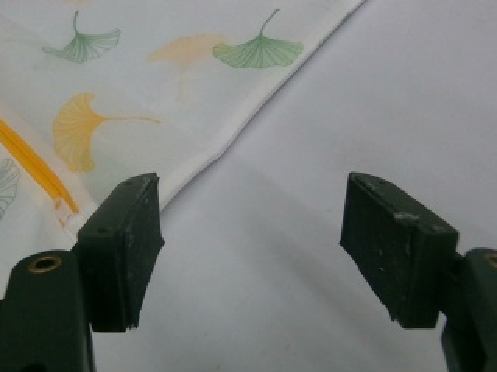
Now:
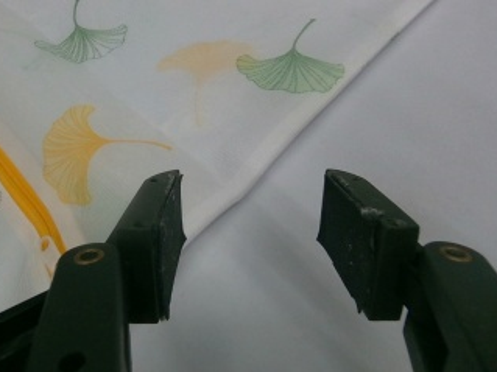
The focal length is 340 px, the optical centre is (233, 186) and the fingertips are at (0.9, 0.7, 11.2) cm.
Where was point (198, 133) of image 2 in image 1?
[182, 108]
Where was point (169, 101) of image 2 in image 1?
[156, 86]
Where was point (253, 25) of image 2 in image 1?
[226, 18]
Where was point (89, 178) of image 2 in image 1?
[92, 149]
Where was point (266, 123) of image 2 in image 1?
[238, 95]
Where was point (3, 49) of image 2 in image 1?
[16, 56]
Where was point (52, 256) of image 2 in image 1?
[65, 212]
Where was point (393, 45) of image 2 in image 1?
[345, 24]
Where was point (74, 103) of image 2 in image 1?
[76, 92]
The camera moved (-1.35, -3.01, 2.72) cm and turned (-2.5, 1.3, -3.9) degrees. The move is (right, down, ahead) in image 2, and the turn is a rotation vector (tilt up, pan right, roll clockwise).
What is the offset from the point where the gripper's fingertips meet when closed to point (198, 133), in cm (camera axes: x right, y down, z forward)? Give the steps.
Same point in image 1: (182, 108)
Lens distortion: small
Without the rotation = (182, 108) rotated by (2.5, -1.3, 3.9) degrees = (179, 88)
Parallax in y = 88 - 133 = -45 px
Pixels from centre = 88 - 186 = -98 px
Depth = (focal length * move down - pixels from centre * move ahead) / parallax = (340 * (-3.01) - (-98) * 2.72) / (-45) = (-1023.4 - (-266.56)) / (-45) = -756.84 / (-45) = 16.8 cm
Right of the camera = (x - centre x) * depth / focal length = (198 - 233) * 16.8 / 340 = -1.7 cm
Down from the camera = (y - centre y) * depth / focal length = (133 - 186) * 16.8 / 340 = -2.6 cm
Offset = (right, down, depth) - fingertips = (-1.7, -2.6, 16.8) - (0.9, 0.7, 11.2) = (-2.6, -3.3, 5.6) cm
Between the fingers? no
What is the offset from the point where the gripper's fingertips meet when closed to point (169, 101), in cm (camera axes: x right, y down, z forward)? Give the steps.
Same point in image 1: (156, 86)
Lens distortion: small
Without the rotation = (156, 86) rotated by (2.5, -1.3, 3.9) degrees = (154, 64)
Parallax in y = 64 - 101 = -37 px
Pixels from centre = 64 - 186 = -122 px
Depth = (focal length * move down - pixels from centre * move ahead) / parallax = (340 * (-3.01) - (-122) * 2.72) / (-37) = (-1023.4 - (-331.84)) / (-37) = -691.56 / (-37) = 18.7 cm
Right of the camera = (x - centre x) * depth / focal length = (169 - 233) * 18.7 / 340 = -3.5 cm
Down from the camera = (y - centre y) * depth / focal length = (101 - 186) * 18.7 / 340 = -4.7 cm
Offset = (right, down, depth) - fingertips = (-3.5, -4.7, 18.7) - (0.9, 0.7, 11.2) = (-4.4, -5.4, 7.5) cm
Between the fingers? no
